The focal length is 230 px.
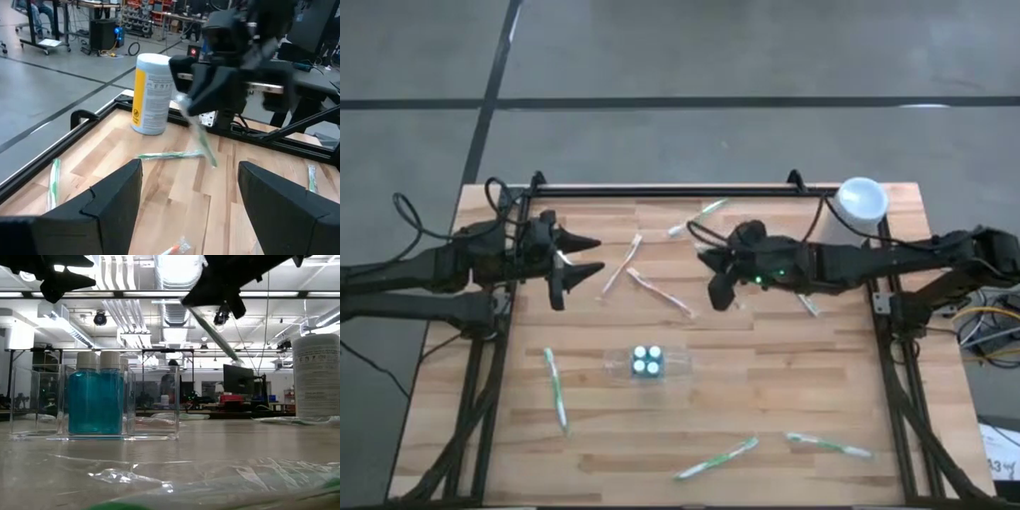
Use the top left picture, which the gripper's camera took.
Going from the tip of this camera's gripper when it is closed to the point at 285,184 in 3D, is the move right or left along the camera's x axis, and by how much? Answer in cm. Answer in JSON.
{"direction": "right", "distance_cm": 3.0}

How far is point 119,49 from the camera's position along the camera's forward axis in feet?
16.44

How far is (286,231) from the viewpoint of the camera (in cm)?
7.0

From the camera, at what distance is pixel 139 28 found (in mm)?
5486

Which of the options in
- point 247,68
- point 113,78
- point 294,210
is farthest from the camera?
point 113,78

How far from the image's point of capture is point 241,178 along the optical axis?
0.10 metres

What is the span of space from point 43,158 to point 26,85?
2832 millimetres

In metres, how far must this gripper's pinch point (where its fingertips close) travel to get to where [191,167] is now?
0.48

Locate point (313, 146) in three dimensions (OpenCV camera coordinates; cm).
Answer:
(46.5, 6.3, 73.8)

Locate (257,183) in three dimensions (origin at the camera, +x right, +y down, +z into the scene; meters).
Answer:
(0.033, 0.022, 0.087)

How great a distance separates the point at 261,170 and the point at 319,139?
0.89 metres

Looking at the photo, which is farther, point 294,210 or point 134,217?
point 134,217

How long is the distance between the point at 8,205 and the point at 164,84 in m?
0.42

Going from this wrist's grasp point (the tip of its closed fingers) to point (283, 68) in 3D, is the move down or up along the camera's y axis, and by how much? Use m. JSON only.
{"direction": "up", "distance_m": 0.086}

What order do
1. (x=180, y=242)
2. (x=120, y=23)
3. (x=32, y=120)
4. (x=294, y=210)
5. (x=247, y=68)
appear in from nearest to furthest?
(x=294, y=210) → (x=247, y=68) → (x=180, y=242) → (x=32, y=120) → (x=120, y=23)

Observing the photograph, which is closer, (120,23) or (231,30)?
(231,30)

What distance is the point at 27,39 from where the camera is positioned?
4.38m

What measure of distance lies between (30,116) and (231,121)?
2.19 metres

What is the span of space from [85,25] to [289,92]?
5.42m

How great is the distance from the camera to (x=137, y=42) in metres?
5.18

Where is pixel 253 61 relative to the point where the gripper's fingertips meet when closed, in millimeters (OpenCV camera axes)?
(106, -113, 211)

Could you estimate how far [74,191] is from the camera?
450 millimetres

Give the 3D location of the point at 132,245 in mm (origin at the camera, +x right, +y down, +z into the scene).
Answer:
(-63, 195, 374)

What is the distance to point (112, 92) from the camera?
3.03 meters

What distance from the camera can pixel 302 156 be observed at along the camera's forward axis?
709mm

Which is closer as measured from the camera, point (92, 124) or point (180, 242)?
point (180, 242)
